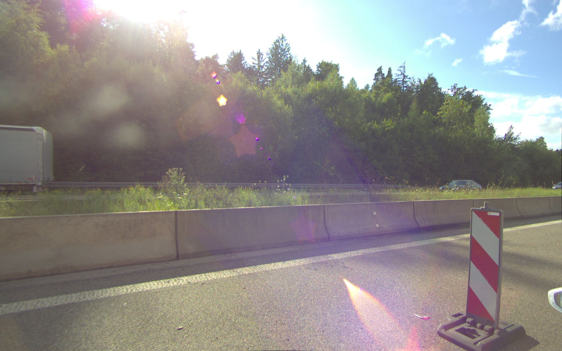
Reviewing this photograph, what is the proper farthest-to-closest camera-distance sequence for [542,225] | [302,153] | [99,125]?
[302,153] > [99,125] > [542,225]

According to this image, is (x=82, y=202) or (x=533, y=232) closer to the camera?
(x=82, y=202)

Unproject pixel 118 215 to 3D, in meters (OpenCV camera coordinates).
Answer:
(-2.81, 0.62, 4.90)

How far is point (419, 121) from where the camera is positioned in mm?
44753

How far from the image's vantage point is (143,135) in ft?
79.5

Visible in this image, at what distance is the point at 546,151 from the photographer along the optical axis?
67.5m

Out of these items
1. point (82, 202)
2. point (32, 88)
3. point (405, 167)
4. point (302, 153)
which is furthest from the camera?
point (405, 167)

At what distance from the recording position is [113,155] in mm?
22497

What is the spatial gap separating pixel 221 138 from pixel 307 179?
11.5 metres

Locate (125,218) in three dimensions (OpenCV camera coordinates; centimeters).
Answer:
(-270, 67, 493)

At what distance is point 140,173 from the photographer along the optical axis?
23.3 metres

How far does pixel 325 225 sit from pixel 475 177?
57.9 metres

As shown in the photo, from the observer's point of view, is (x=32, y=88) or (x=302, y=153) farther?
(x=302, y=153)

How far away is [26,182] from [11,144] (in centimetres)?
182

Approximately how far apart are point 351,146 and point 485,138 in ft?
103

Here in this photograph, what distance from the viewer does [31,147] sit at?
1310 cm

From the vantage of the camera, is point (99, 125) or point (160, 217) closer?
point (160, 217)

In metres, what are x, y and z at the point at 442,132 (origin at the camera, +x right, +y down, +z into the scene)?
(26.36, -7.22, 47.62)

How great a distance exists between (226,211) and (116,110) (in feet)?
71.1

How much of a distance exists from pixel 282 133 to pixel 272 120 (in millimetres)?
1973

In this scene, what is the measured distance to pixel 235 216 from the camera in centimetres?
599

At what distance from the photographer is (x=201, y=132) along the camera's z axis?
26679 mm

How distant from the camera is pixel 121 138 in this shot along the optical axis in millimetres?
22771
